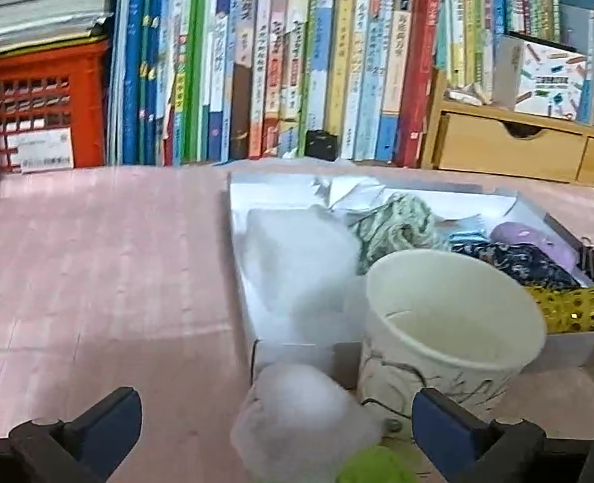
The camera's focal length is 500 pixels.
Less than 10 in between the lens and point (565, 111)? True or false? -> false
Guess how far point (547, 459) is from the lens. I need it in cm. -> 8 cm
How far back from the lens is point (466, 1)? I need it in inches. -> 22 in
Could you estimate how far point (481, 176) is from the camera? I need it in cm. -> 58 cm
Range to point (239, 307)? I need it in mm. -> 306 mm
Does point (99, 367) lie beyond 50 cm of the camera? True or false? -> false
